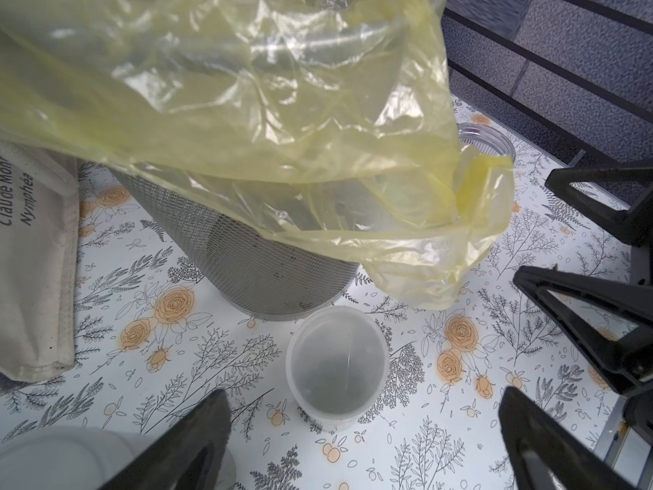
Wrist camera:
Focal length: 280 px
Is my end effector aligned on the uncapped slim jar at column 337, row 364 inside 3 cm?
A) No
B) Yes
A
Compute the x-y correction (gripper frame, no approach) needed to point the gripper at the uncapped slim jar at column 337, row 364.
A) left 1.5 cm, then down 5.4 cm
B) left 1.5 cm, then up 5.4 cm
A
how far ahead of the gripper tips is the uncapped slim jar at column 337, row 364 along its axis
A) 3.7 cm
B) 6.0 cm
B
